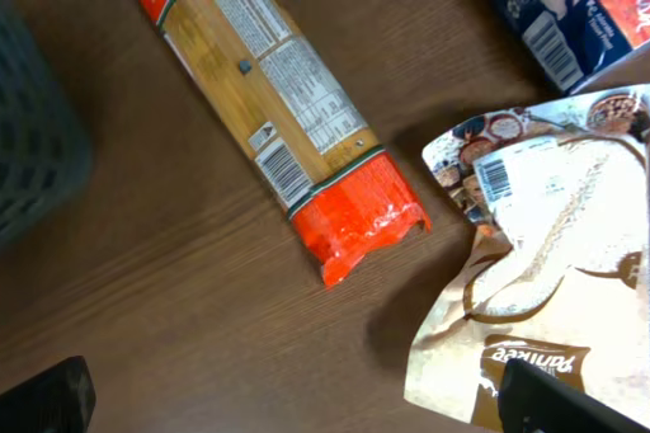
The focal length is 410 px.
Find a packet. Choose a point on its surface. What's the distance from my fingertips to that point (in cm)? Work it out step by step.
Where the fingertips would meet: pixel (296, 379), depth ≈ 9.5 cm
Packet: pixel (305, 137), depth ≈ 28.5 cm
Forward = object depth − fingertip depth = 28.5 − 9.5 = 19.0 cm
Right of the fingertips ≈ 0.6 cm
Down from the fingertips ≈ -9.7 cm
Straight-line distance = √(forward² + right² + down²) = √(19.0² + 0.6² + (-9.7)²) = 21.3 cm
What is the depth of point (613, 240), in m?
0.26
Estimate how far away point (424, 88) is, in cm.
29.8
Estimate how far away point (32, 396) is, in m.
0.07
